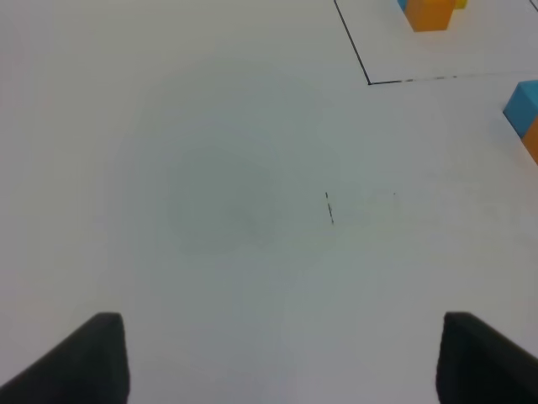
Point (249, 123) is 0.0 centimetres above the table.
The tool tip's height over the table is 23.6 centimetres.
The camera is 35.4 centimetres above the table.
